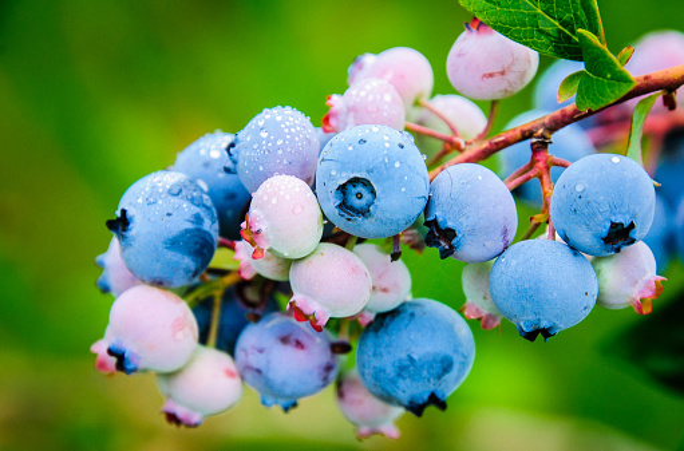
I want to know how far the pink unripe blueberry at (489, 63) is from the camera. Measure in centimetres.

Roughly 12.8cm

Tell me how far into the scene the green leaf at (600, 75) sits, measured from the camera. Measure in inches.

Roughly 4.4in

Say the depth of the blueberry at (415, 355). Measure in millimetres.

Roughly 125mm

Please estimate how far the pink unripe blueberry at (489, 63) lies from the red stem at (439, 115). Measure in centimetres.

Roughly 1.3cm

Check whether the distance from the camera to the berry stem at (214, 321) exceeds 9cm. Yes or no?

Yes

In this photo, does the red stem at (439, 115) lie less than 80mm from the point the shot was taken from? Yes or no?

No

